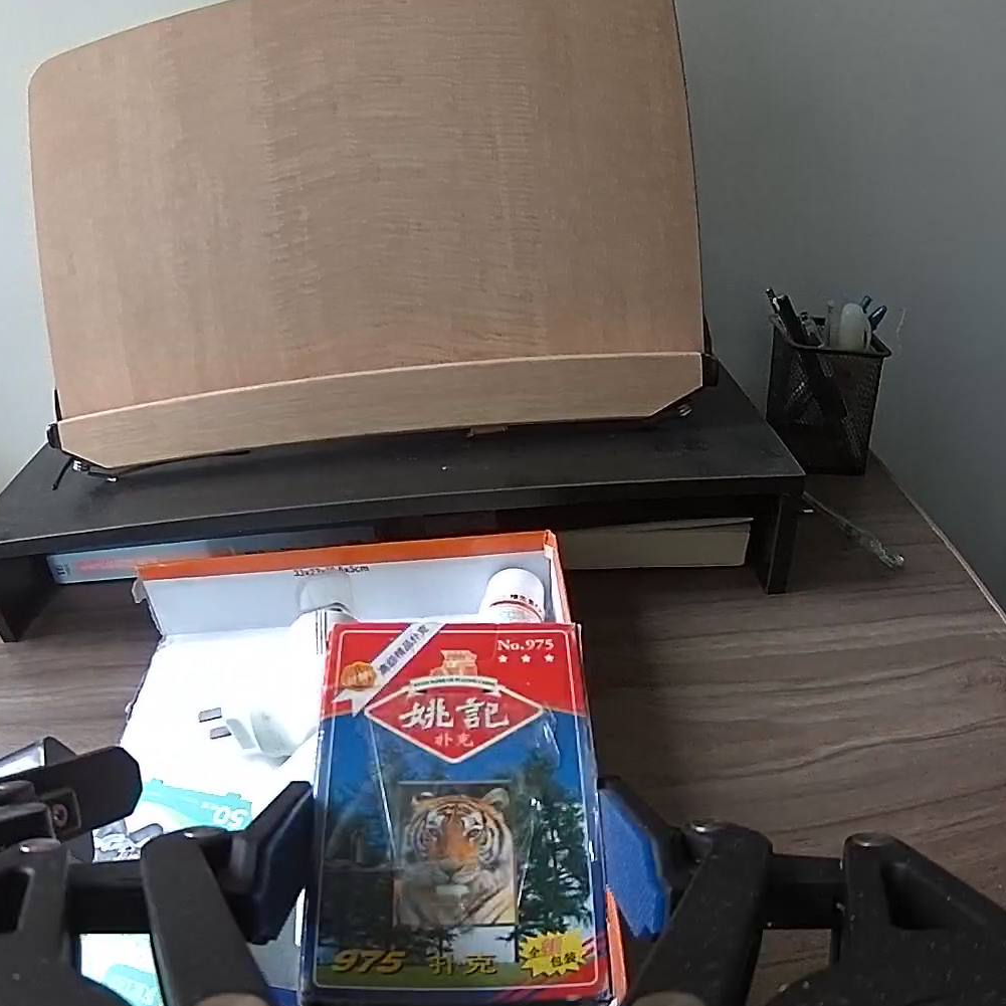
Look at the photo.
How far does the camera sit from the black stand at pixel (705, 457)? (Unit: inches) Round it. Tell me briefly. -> Around 14 in.
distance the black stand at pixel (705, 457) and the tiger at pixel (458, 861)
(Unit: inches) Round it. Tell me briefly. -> The distance is about 12 in.
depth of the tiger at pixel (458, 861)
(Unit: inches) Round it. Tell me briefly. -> Close to 5 in.
